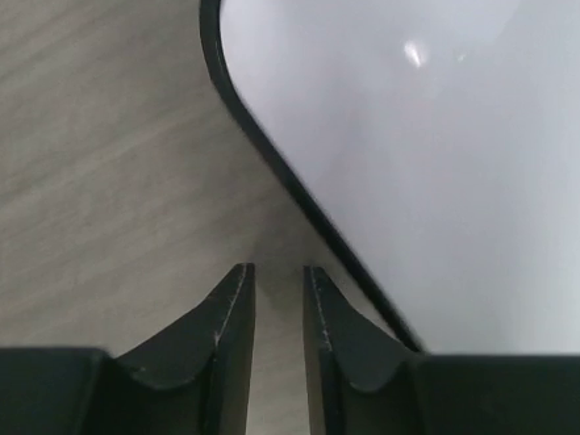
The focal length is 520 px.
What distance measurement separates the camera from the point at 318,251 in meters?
0.151

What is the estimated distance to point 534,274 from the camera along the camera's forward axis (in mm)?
142

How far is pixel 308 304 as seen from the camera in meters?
0.120

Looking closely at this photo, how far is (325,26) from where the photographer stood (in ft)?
0.453

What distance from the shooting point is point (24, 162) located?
160 mm

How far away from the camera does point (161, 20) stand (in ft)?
0.475

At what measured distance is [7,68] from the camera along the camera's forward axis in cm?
15.5

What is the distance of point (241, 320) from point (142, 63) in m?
0.085

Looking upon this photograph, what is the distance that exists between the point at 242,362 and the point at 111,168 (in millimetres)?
80

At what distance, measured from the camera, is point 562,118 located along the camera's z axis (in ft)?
0.437

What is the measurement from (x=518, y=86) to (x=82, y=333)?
15.1cm

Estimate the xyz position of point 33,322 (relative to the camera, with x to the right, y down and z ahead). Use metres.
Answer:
(-0.086, 0.035, 0.171)

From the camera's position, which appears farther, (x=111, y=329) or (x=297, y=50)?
(x=111, y=329)

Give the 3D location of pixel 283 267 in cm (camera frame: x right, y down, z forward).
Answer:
(-0.2, 1.5, 15.3)

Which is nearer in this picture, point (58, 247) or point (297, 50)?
point (297, 50)

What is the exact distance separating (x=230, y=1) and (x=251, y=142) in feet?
0.128

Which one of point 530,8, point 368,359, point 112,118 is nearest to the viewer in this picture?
point 368,359

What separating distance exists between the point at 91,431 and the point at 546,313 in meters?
0.138

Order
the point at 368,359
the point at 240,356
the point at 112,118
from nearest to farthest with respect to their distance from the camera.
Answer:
1. the point at 368,359
2. the point at 240,356
3. the point at 112,118

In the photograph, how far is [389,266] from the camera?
0.485ft

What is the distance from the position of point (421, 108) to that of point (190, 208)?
0.237ft

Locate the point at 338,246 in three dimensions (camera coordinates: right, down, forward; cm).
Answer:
(1.4, 0.8, 14.9)

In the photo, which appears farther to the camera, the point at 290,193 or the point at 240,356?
the point at 290,193
